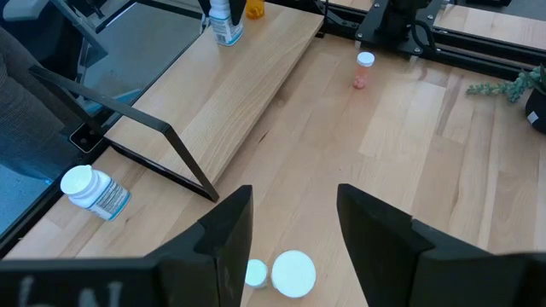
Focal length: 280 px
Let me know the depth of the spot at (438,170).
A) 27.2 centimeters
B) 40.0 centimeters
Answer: B
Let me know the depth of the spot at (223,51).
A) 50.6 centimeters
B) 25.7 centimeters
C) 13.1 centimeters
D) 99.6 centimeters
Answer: A
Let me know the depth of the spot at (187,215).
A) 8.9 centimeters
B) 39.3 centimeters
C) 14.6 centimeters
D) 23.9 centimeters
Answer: B
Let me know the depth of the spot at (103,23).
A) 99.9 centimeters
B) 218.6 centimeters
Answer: B
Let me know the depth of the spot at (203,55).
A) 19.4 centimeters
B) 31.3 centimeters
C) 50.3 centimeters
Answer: C
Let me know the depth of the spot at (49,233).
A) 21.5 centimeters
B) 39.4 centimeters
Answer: B
